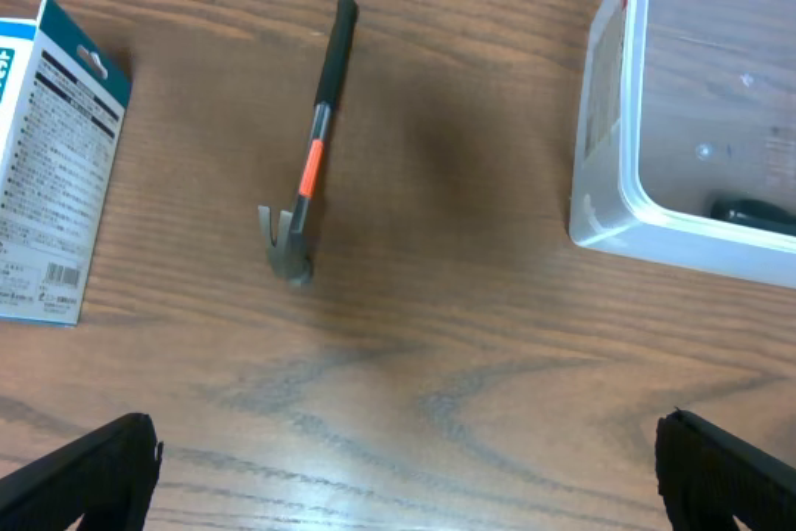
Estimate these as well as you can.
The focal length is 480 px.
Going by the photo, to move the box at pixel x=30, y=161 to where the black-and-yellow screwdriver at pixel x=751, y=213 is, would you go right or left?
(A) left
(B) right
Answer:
B
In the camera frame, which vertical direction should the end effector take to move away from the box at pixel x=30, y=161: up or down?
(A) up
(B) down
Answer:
B
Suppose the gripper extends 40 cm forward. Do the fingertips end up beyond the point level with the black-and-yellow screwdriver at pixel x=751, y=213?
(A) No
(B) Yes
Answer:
B
